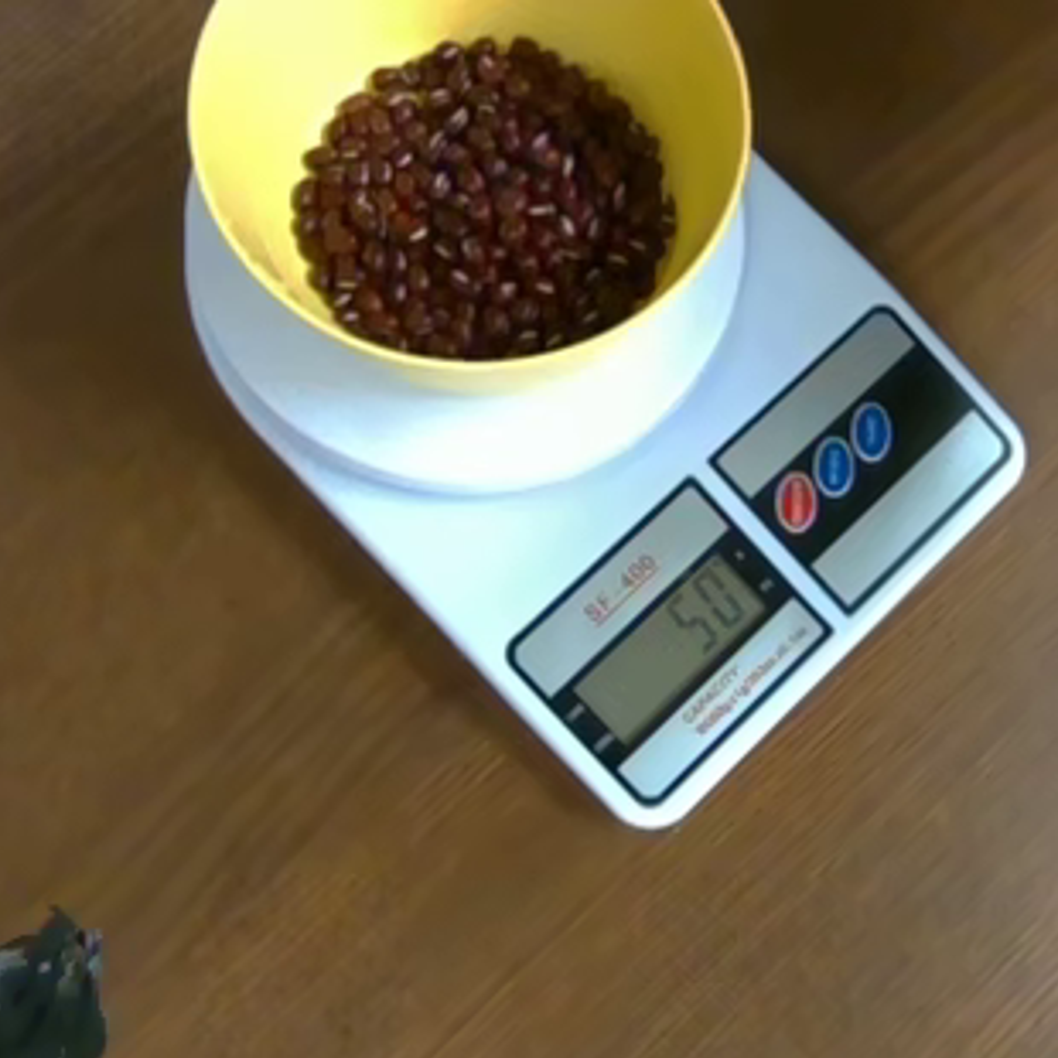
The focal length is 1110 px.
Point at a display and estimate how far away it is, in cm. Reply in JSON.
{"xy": [708, 612], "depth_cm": 28.9}
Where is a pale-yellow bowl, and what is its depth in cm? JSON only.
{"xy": [291, 52], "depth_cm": 25.5}
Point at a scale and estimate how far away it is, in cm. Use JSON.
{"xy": [653, 527], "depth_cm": 28.7}
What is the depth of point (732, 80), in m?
0.242
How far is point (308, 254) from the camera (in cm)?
27.1
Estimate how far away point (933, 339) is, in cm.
30.4
